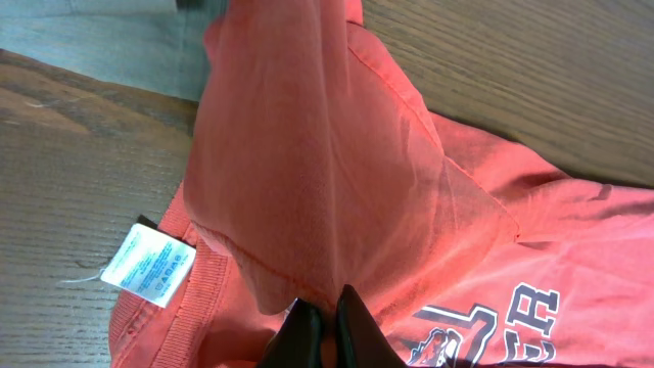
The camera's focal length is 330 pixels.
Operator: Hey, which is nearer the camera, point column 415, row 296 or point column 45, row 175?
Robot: point column 45, row 175
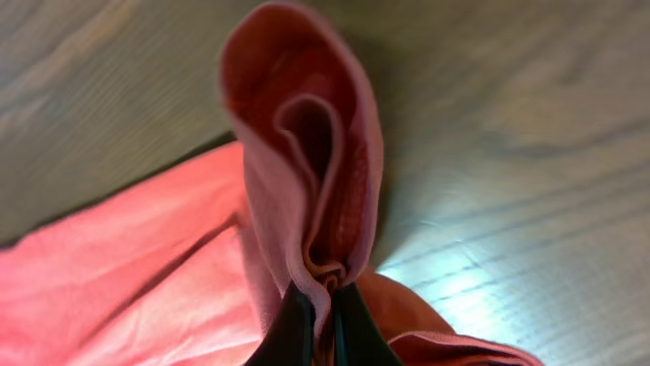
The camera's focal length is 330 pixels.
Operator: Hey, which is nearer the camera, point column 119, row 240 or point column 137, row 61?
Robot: point column 137, row 61
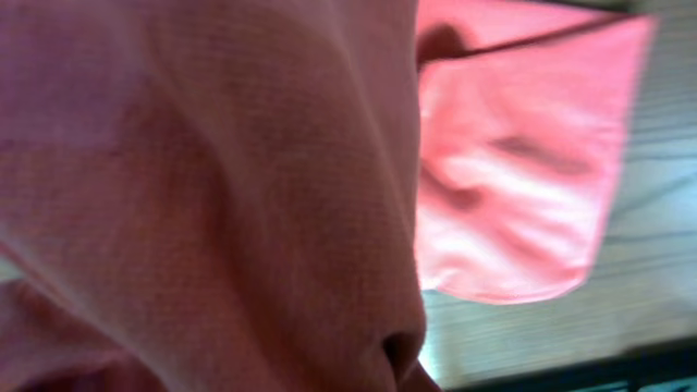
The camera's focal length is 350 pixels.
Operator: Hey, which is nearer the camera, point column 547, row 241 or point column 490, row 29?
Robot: point column 490, row 29
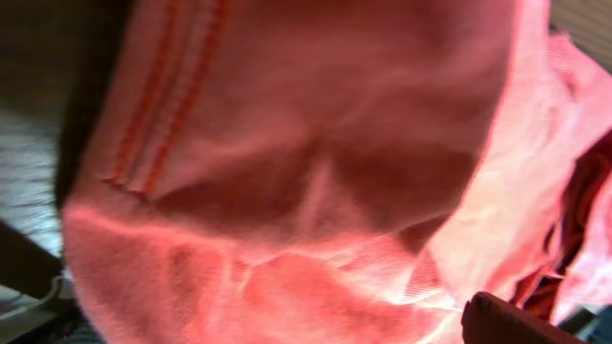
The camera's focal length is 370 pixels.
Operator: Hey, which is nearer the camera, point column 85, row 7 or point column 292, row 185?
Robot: point column 85, row 7
